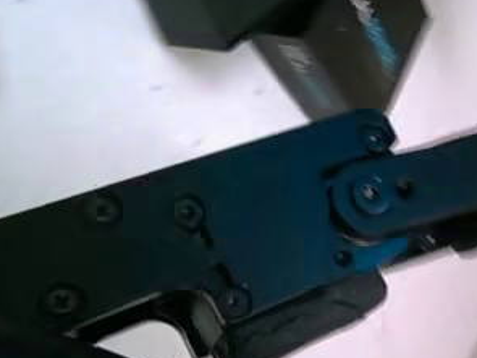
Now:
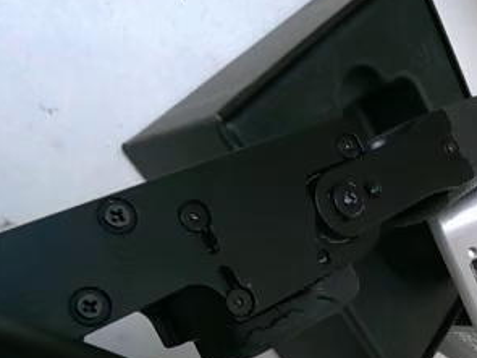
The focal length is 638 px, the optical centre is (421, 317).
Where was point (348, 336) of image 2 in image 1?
[198, 0]
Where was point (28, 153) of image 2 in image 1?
out of view
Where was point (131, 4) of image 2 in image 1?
out of view
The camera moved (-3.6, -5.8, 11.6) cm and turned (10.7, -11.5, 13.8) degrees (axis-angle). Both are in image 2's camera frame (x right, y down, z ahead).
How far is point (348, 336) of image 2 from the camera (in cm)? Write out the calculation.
Same point in image 1: (198, 0)
Lens distortion: small
Corrected for the turn = (198, 0) rotated by (-10.7, 11.5, -13.8) degrees = (295, 189)
Parallax in y = 189 - 336 = -147 px
Pixels from centre = 189 - 317 = -128 px
Depth = (focal length * move down - pixels from centre * move ahead) / parallax = (638 * (-5.8) - (-128) * 11.6) / (-147) = (-3700.4 - (-1484.8)) / (-147) = -2215.6 / (-147) = 15.1 cm
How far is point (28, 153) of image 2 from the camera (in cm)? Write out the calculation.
Same point in image 1: out of view, so can't triangulate
Depth by eye: about 12.2 cm
